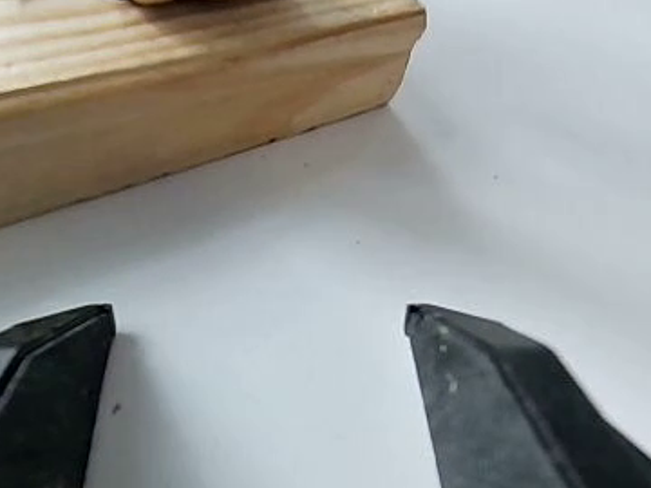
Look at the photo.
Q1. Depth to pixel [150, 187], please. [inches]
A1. About 4.6 in from the camera.

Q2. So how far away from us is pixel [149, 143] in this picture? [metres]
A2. 0.111 m from the camera.

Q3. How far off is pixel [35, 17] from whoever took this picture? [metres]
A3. About 0.099 m from the camera.

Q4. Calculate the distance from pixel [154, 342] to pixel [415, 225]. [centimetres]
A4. Best guess: 6.8 cm.

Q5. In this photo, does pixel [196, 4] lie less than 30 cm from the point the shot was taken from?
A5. Yes.

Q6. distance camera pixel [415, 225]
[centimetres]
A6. Roughly 13.4 cm from the viewpoint.

